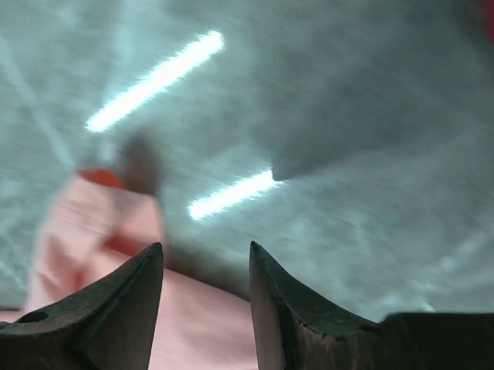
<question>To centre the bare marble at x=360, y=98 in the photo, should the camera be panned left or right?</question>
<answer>right</answer>
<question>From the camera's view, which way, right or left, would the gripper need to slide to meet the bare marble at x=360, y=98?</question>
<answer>right</answer>
